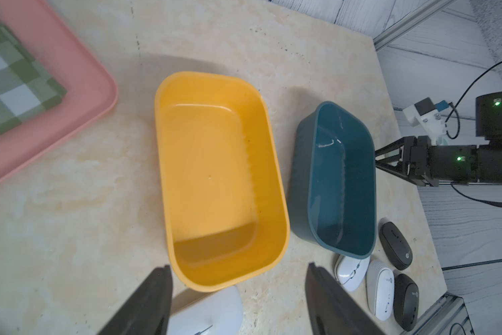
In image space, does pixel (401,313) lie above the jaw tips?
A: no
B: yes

A: no

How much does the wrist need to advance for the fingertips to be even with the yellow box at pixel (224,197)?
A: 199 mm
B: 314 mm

A: 199 mm

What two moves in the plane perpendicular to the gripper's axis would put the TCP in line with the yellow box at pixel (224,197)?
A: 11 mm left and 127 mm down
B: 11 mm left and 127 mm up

A: 11 mm left and 127 mm down

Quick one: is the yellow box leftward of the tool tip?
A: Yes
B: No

A: Yes

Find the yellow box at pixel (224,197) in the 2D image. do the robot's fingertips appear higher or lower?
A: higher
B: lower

B: lower

